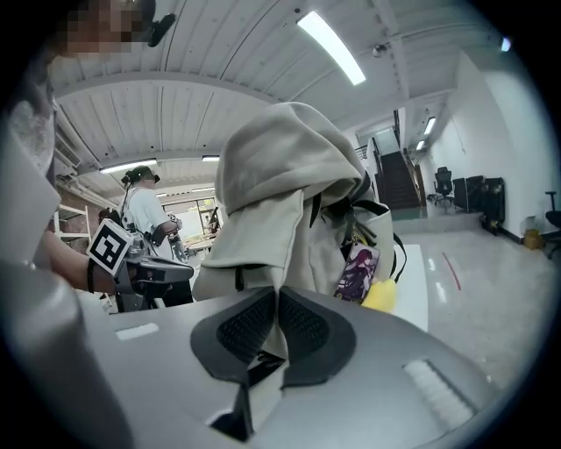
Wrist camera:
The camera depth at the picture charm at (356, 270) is 166 mm.
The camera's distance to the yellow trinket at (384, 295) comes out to 146 mm.
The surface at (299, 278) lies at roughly 162 mm from the camera.
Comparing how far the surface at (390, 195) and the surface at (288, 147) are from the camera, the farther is the surface at (390, 195).
